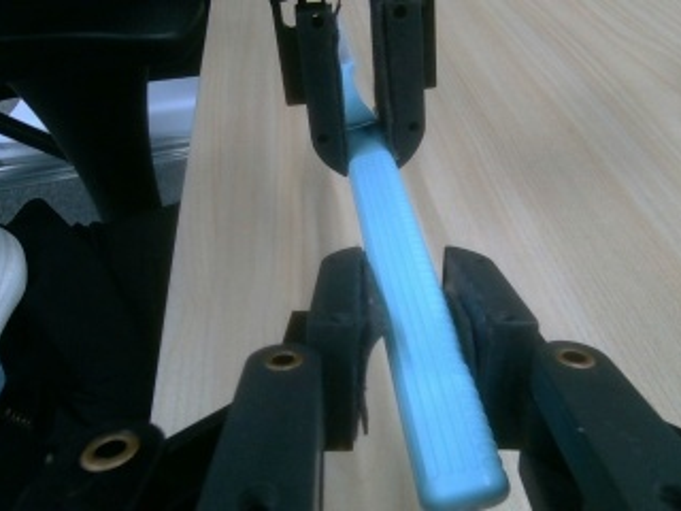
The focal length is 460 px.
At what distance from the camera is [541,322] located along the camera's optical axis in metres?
0.153

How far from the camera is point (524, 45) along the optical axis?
27.2 centimetres

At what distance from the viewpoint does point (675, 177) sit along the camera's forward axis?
0.624ft

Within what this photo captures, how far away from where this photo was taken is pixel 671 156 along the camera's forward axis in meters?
0.198

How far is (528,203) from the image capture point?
0.620 feet

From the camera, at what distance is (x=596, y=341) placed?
146 mm

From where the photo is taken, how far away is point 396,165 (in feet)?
0.411

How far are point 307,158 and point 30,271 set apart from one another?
151mm

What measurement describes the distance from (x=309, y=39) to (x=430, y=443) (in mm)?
88

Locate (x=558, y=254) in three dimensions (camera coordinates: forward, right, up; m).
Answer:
(0.170, 0.082, 0.000)

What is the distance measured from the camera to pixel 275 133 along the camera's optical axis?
0.237 meters

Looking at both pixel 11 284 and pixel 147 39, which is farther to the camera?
pixel 147 39

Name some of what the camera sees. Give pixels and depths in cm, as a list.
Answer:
- ribbed handle (405, 243): 8.5 cm

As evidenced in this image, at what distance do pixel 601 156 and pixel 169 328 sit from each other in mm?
195

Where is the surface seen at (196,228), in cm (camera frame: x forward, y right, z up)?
(19.8, -6.0, 1.1)

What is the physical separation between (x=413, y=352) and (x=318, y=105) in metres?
0.069

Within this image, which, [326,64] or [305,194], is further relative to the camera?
[305,194]

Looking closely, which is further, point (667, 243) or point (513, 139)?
point (513, 139)
